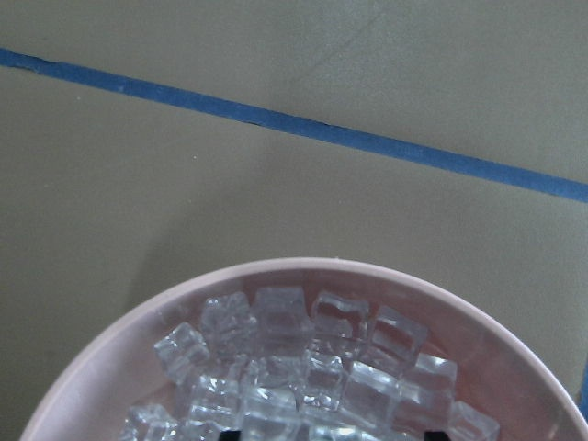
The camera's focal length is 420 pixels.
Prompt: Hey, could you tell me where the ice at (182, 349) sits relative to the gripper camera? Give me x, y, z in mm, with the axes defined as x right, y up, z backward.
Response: (-48, -56, -182)

